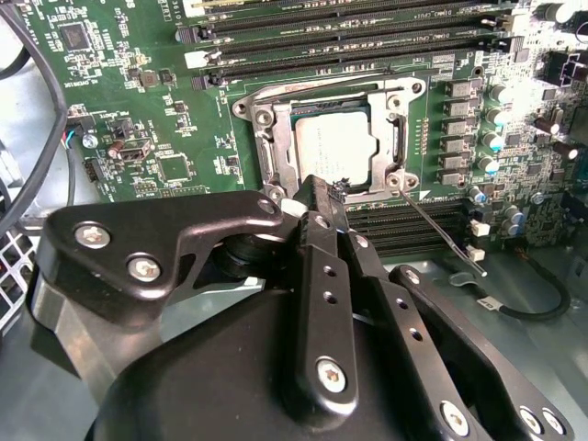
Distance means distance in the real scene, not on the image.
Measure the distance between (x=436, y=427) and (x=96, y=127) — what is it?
21.0 cm

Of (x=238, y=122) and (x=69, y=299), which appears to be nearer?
(x=69, y=299)

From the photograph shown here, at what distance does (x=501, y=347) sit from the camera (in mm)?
196

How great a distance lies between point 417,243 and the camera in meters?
0.246

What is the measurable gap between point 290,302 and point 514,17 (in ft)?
0.536

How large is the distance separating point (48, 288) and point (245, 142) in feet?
0.488

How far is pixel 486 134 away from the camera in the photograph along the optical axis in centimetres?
20.5

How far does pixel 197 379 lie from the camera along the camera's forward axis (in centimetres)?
6.0

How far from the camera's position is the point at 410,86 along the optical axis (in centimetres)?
19.0

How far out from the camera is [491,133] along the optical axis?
203 mm

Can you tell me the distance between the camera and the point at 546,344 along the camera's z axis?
19.2 cm

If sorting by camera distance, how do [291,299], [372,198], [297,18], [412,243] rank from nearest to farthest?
[291,299] → [297,18] → [372,198] → [412,243]

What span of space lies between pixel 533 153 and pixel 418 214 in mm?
74

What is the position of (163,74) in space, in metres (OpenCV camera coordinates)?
(-0.066, -0.073, 0.185)

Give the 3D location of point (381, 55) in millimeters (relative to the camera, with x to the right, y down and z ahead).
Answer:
(45, -82, 182)

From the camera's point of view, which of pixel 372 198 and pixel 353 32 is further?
pixel 372 198

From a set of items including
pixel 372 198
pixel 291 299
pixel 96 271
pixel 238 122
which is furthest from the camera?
pixel 372 198

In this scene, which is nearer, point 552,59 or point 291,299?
point 291,299

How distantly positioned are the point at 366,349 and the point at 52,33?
201 mm

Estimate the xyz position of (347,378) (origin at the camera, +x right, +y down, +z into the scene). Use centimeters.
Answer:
(1.0, 2.8, 6.4)

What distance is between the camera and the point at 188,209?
0.093m

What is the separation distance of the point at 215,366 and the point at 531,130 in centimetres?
22.0

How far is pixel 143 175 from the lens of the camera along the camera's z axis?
0.215 meters
